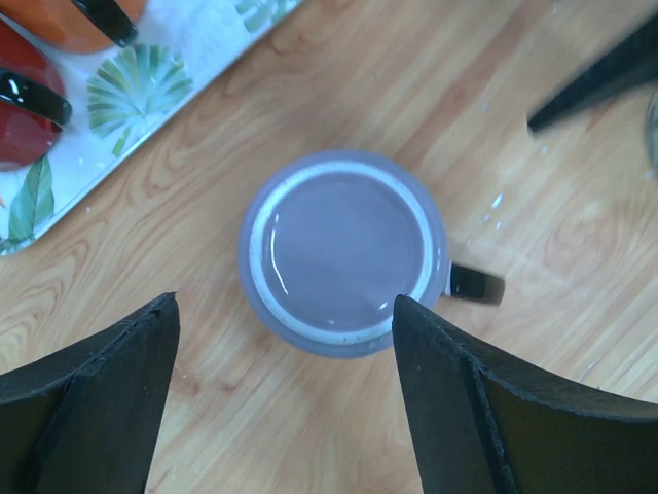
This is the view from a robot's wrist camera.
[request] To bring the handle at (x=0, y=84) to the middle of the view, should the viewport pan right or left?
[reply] left
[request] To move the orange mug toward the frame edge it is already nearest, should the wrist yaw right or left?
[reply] right
